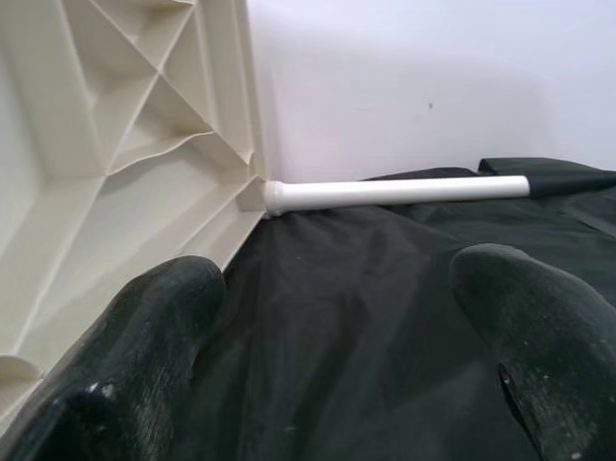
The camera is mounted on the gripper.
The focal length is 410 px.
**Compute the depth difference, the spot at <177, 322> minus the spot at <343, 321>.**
approximately -22.9 cm

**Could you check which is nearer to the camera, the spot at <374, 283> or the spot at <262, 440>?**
the spot at <262, 440>

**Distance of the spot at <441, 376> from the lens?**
approximately 23.7 cm

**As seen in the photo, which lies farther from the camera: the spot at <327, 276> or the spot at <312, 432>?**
the spot at <327, 276>

